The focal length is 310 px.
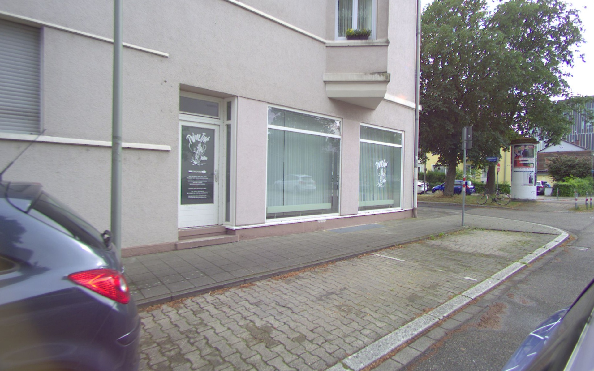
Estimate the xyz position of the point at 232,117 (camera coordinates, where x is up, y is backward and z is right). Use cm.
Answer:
(130, -645, -127)

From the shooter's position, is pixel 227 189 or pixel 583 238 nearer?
pixel 227 189

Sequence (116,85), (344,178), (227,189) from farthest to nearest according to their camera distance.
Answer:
(344,178), (227,189), (116,85)

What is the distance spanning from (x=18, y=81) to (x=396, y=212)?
9842 mm

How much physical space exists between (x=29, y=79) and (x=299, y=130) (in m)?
5.05

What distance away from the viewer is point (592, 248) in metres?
6.99

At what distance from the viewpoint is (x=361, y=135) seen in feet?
31.7

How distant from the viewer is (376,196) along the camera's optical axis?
10295 millimetres

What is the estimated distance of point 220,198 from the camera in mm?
6614

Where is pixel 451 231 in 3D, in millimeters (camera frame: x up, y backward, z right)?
(-1320, -8517, 4388)

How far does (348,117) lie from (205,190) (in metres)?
4.48

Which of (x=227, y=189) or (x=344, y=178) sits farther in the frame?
(x=344, y=178)

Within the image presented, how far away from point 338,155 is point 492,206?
551 inches

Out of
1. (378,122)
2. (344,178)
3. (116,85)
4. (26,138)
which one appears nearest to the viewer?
(116,85)

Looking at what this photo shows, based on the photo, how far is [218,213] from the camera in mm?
6610

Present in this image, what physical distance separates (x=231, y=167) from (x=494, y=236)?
698 cm

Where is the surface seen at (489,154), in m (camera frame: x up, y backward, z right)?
(1.69, -19.73, 12.65)

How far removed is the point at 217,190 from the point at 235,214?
64 centimetres

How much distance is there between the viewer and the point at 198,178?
20.8ft

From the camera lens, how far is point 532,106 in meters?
22.4

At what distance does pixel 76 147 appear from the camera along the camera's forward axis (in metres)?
4.68

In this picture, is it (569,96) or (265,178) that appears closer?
(265,178)

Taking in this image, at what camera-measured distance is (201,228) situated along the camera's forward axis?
6.18m
